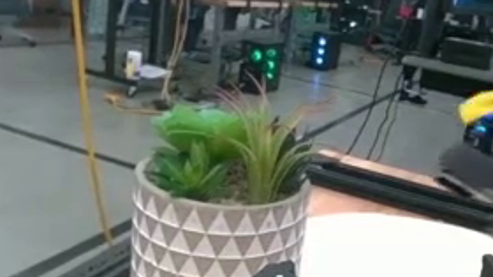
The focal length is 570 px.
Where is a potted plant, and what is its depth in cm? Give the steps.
Position in the image: (222, 191)
Edge pixels: (134, 218), (303, 225)
Size in pixels = sqrt((303 - 134)**2 + (225 - 218)**2) = 169 px
Actual size ~ 12.0 cm
Distance = focal length * actual size / size in pixels = 570 * 12.0 / 169 = 40.5 cm
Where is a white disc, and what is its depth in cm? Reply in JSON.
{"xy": [389, 267], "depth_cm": 60.9}
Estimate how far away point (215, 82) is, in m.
4.792
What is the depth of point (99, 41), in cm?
505.5
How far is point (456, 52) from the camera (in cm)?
132.5
